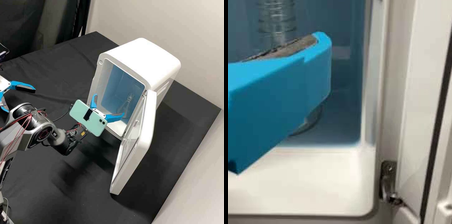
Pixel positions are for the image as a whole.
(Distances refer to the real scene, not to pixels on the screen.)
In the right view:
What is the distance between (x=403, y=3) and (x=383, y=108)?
0.211ft

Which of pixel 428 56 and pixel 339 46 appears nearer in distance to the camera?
pixel 428 56

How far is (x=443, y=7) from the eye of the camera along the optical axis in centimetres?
14.7

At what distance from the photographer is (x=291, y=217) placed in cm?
23.9

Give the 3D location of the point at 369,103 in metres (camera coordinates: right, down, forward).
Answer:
(0.022, -0.006, 0.240)

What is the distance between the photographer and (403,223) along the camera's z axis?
212 mm

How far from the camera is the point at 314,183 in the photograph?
0.27 m

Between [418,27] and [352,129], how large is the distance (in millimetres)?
178

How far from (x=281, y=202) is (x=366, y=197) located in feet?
0.22

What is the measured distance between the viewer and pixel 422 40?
164 mm

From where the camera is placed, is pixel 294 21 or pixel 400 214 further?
pixel 294 21

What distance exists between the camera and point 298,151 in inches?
11.80

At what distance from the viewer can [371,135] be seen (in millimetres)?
229

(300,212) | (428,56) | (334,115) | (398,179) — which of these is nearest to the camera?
(428,56)

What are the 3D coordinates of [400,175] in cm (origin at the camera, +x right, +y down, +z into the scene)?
(3.8, 4.1, 20.6)

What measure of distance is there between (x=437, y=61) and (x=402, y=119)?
0.158 feet

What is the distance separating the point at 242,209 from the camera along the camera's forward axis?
0.787 ft
